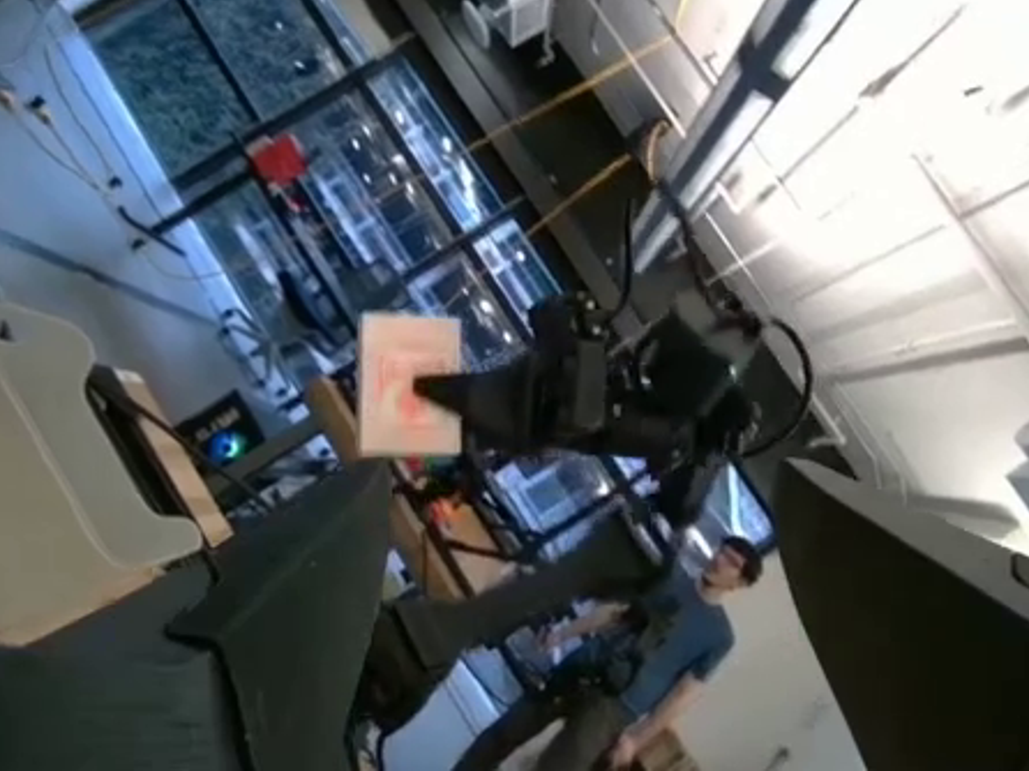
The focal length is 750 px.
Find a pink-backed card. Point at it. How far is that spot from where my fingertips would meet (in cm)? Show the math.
Where the fingertips would meet: at (595, 493), depth ≈ 11.0 cm
Pink-backed card: at (407, 345), depth ≈ 49.9 cm
Forward = object depth − fingertip depth = 49.9 − 11.0 = 38.9 cm
Right of the fingertips ≈ -8.9 cm
Down from the fingertips ≈ -3.1 cm
Straight-line distance = √(forward² + right² + down²) = √(38.9² + (-8.9)² + (-3.1)²) = 40.0 cm
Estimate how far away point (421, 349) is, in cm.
50.0
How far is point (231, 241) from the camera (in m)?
4.178
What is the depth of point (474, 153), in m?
4.512
